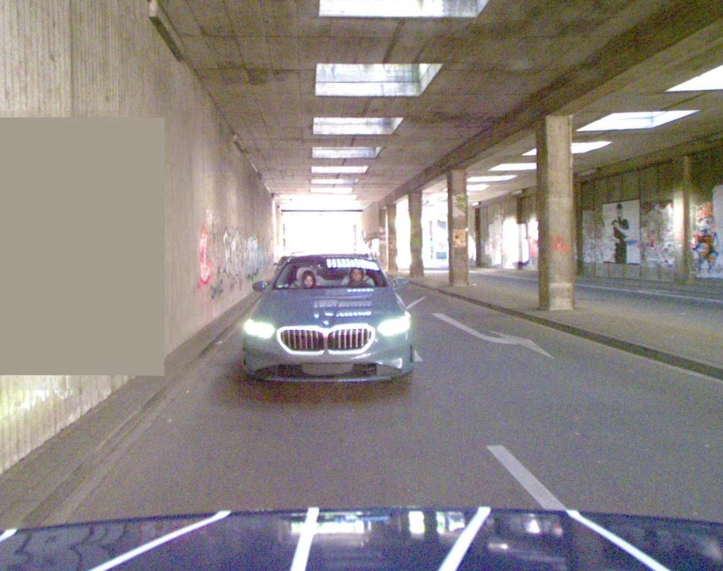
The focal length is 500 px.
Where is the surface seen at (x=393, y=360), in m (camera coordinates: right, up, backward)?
(0.27, -0.74, -5.16)

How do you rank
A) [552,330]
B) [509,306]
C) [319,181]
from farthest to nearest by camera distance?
[319,181], [509,306], [552,330]

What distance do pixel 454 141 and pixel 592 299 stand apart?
20.2 feet

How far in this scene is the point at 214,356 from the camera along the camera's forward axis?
328 inches

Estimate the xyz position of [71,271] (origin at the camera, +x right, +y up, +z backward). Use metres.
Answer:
(-2.65, 0.12, -4.32)

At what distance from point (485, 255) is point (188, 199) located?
1310 inches

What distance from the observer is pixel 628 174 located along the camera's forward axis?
72.5 ft

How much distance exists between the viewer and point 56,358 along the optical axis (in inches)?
158

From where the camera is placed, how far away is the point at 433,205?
41.8m

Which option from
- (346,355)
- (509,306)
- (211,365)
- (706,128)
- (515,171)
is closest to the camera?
(346,355)

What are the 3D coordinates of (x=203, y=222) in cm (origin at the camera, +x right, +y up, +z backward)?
(-327, 129, -989)

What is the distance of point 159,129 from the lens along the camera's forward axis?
7.01 meters

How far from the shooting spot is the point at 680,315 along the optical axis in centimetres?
1206

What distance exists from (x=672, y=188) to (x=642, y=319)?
430 inches

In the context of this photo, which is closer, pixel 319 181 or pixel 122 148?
pixel 122 148

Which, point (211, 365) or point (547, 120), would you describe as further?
point (547, 120)

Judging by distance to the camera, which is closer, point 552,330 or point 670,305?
point 552,330

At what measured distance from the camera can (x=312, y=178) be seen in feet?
75.4

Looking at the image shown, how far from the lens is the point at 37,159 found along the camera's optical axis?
3698mm

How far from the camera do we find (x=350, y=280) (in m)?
7.42

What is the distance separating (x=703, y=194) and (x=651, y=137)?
333 centimetres

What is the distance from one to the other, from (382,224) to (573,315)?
2504 cm

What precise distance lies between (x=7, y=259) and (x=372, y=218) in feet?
121
